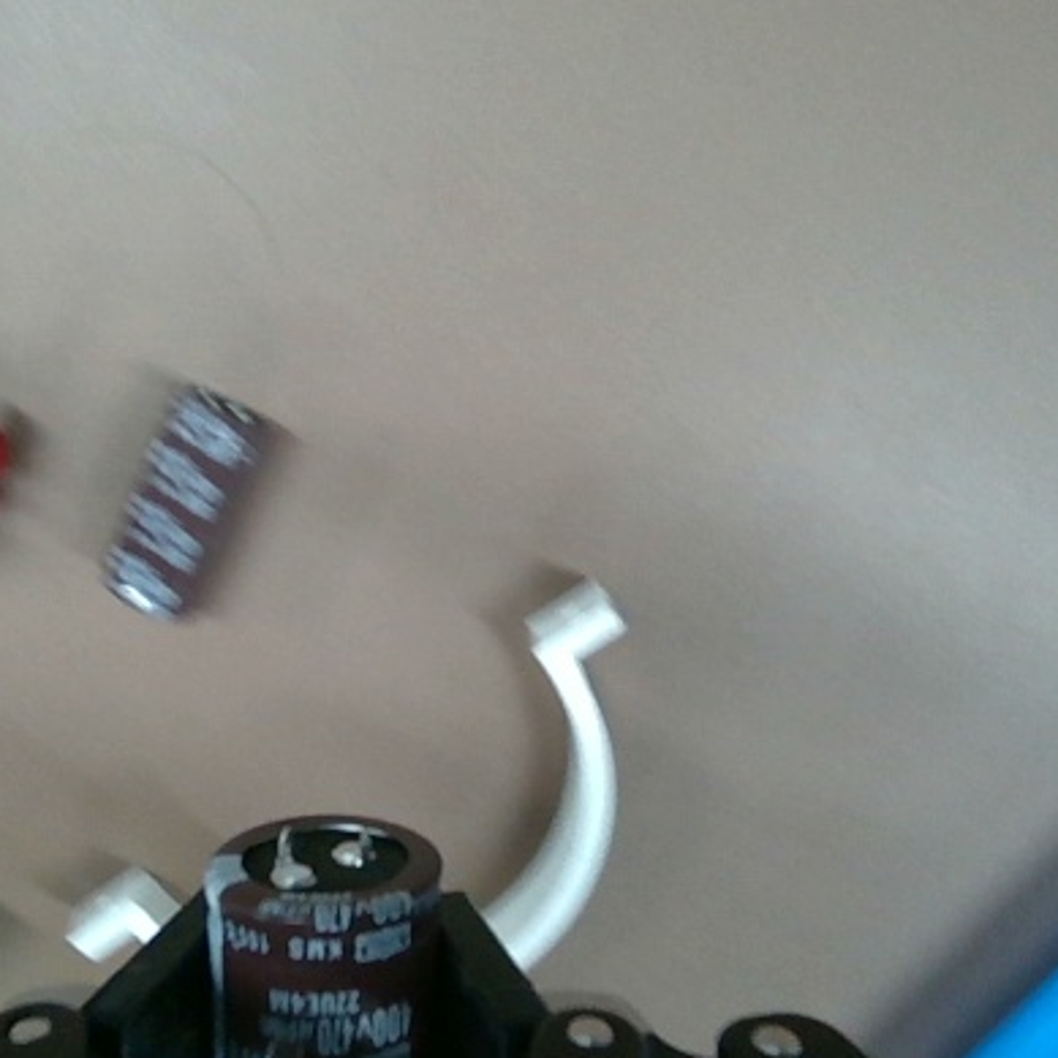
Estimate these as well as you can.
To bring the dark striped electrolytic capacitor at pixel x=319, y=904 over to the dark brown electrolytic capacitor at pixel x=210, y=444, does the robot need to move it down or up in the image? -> up
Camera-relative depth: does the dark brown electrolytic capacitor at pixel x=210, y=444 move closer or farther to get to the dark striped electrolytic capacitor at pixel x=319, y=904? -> closer
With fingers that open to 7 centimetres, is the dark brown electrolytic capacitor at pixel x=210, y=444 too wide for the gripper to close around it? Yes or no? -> no
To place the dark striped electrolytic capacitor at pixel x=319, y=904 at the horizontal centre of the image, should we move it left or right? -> right
